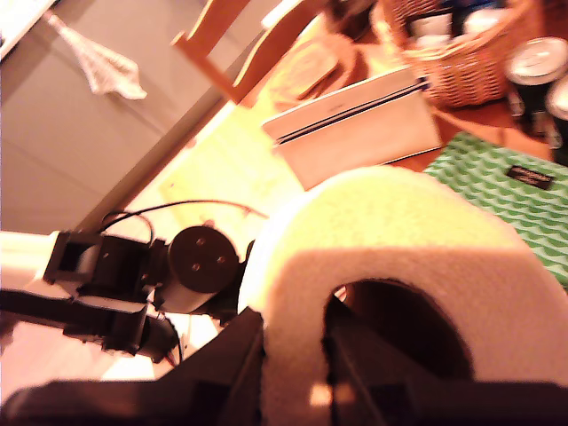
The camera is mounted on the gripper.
What is the distance between the camera and the spot at pixel <480, 223>?
Answer: 0.1 m
Can you estimate how far the spot at pixel <59, 186> is from the spot at pixel <450, 251>?
Answer: 2.9 m
How much extra depth does the spot at pixel <59, 186> have over the spot at pixel <450, 251>?
Answer: 2.5 m
Kindly provide the distance between the spot at pixel <239, 51> and the spot at pixel <480, 223>.
Answer: 2.7 m
Tell me which of the spot at pixel <167, 268> and the spot at pixel <239, 51> is more distant from the lens.
Answer: The spot at pixel <239, 51>
What's the depth to the spot at pixel <169, 128>?
Answer: 2.6 m
